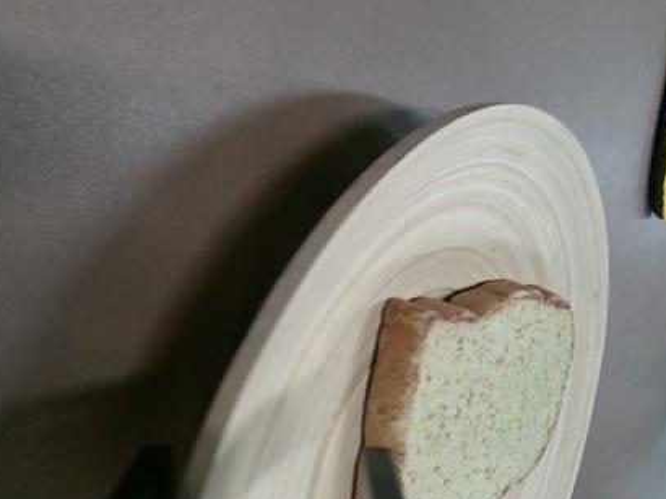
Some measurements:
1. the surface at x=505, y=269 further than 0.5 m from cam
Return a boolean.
false
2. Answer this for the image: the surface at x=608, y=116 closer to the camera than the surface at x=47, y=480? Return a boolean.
false
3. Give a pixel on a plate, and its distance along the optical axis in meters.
x=496, y=228, 0.27 m
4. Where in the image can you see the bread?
x=480, y=395
